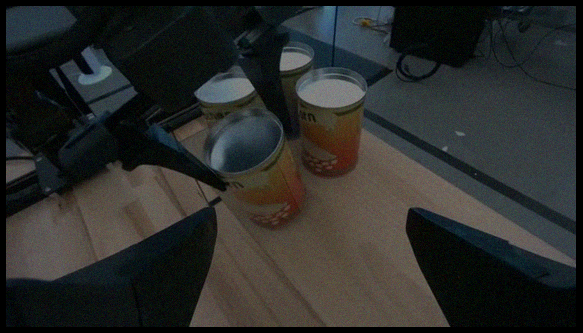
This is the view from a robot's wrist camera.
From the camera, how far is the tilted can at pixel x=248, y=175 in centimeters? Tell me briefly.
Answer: Depth: 22.1cm.
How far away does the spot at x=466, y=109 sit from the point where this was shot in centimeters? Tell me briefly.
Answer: Looks like 183.7cm.
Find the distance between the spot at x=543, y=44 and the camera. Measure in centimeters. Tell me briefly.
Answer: Maybe 222.1cm.
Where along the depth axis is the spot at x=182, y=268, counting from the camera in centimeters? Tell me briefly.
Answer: Maybe 7.8cm.
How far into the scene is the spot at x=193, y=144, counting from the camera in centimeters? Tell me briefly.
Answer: 39.1cm.
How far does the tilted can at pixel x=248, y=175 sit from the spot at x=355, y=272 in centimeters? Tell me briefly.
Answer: roughly 12.8cm
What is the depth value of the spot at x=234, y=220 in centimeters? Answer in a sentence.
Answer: The depth is 47.8cm.
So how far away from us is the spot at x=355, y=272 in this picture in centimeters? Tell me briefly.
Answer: Maybe 25.4cm.
